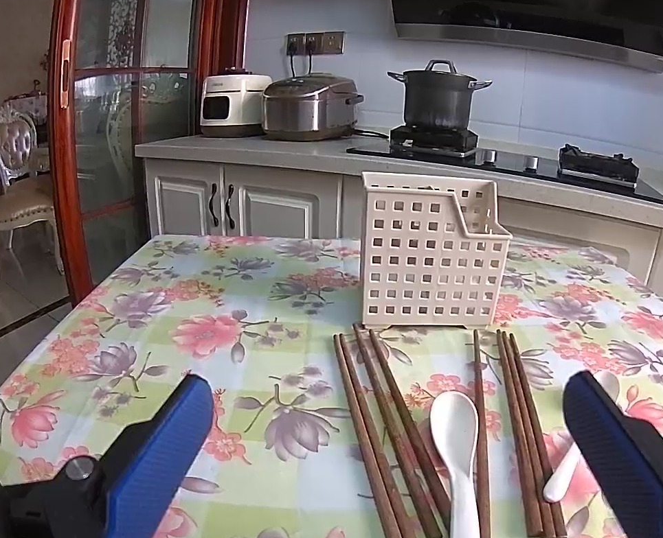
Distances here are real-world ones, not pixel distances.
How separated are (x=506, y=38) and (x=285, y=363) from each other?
121.7 cm

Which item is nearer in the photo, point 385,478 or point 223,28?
point 385,478

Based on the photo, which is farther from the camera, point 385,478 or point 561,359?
point 561,359

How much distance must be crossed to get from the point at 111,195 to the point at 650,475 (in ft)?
5.485

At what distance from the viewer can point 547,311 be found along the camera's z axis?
1.531 ft

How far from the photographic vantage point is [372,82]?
1.442 m

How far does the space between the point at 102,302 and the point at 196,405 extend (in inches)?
17.04

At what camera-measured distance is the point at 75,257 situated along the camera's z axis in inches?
49.89

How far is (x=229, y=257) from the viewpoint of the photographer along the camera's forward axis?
610 millimetres

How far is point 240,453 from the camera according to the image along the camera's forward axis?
0.897 feet

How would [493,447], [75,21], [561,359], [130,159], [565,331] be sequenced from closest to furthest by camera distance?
1. [493,447]
2. [561,359]
3. [565,331]
4. [75,21]
5. [130,159]

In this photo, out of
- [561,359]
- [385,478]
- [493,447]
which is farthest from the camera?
[561,359]

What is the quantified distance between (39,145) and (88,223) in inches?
89.49

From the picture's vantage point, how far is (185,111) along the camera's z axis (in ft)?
5.477

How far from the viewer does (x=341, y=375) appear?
356mm

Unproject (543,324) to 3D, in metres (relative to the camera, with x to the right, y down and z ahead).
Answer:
(0.241, 0.065, 0.440)

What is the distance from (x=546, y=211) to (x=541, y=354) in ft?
1.703

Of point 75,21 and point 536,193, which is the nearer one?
point 536,193

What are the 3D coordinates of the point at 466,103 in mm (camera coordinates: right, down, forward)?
(357, -449, 1044)

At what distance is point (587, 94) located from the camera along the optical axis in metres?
1.104

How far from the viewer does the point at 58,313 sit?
1.868 m

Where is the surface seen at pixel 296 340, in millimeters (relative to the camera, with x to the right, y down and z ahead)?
(-35, 69, 413)

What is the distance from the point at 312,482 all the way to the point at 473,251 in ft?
0.849
